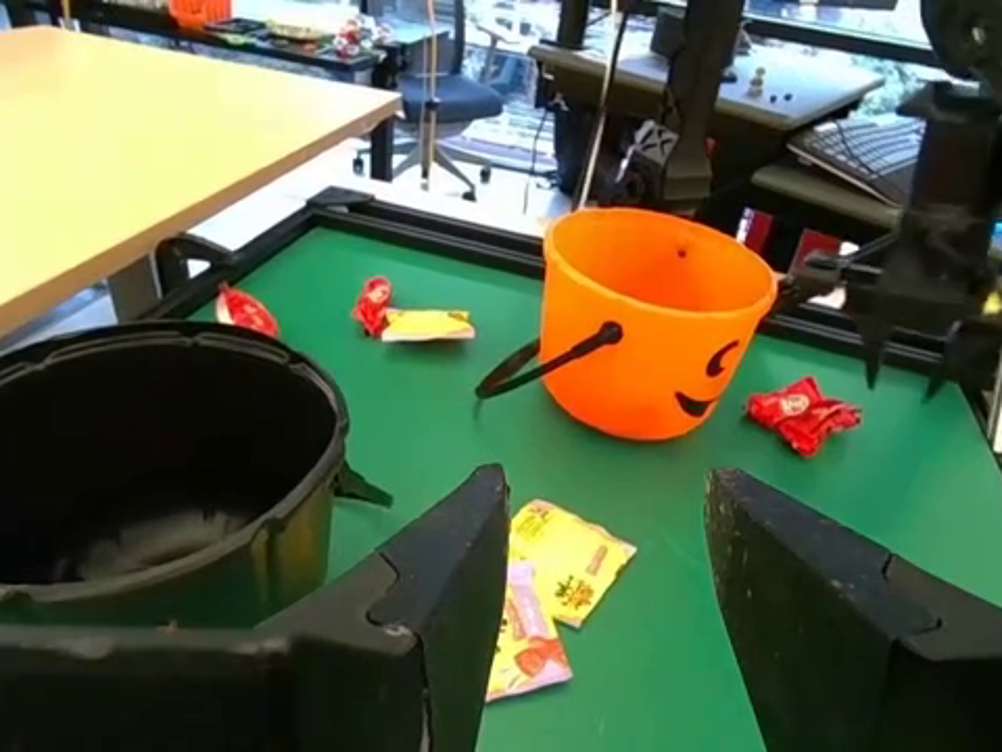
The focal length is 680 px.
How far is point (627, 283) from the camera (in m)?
0.599
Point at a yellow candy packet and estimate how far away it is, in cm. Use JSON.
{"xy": [531, 667], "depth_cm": 36.4}
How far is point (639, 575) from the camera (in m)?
0.430
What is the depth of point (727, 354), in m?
0.478
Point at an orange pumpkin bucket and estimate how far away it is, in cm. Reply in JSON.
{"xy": [656, 285], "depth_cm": 60.1}
